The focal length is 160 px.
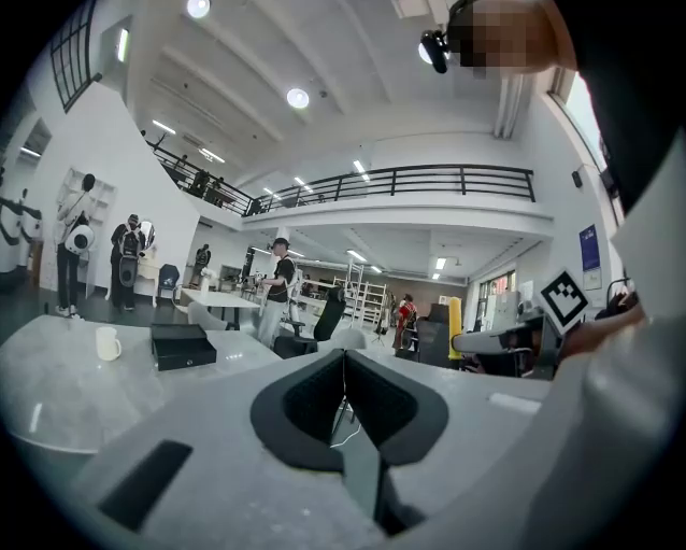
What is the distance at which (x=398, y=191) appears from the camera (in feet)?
9.592

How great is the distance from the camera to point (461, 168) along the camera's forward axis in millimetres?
2335

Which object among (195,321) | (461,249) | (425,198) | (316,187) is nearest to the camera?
(195,321)

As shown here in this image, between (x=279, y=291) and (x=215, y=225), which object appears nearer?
(x=279, y=291)

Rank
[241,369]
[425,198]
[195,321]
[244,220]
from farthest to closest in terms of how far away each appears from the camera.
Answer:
1. [244,220]
2. [425,198]
3. [195,321]
4. [241,369]

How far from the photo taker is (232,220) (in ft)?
16.008

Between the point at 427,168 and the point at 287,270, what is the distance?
327.7cm

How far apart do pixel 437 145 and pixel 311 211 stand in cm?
330.9

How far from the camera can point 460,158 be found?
2464 mm

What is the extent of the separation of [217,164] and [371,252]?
8257mm

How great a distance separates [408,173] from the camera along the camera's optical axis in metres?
2.915

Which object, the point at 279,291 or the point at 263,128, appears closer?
the point at 279,291

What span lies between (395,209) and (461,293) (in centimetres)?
536.6

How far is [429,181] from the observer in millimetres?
2658

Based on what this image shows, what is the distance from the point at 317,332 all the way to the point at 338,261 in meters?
5.151

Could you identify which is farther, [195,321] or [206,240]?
[206,240]

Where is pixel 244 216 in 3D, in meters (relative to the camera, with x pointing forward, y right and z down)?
(5.363, -3.709, -2.175)

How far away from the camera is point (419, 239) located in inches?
153.11

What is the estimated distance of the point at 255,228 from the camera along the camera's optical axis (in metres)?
4.761

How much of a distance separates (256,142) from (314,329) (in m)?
7.692

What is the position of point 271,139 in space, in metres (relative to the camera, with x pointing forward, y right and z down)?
(5.031, -2.885, -5.436)

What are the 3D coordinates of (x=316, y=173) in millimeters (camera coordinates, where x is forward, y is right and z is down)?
(5921, -1080, -4130)

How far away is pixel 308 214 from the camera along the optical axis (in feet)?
11.951
